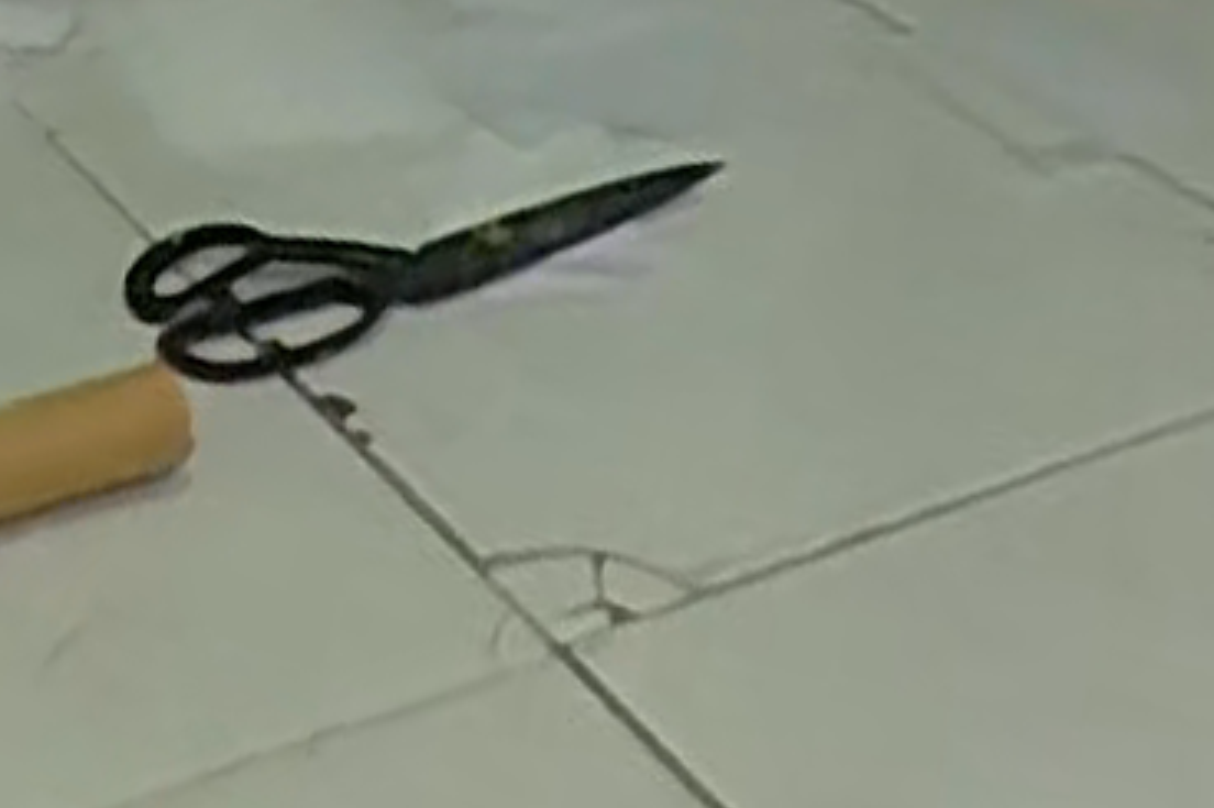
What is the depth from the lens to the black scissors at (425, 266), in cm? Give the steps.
Opposite edges: (131, 262), (696, 190)
Real size across the view: about 20.4 cm
Size in pixels = sqrt((696 - 131)^2 + (262 - 190)^2) = 570 px
Focal length: about 2470 px
Distance = focal length * real size / size in pixels = 2470 * 20.4 / 570 = 88.4 cm
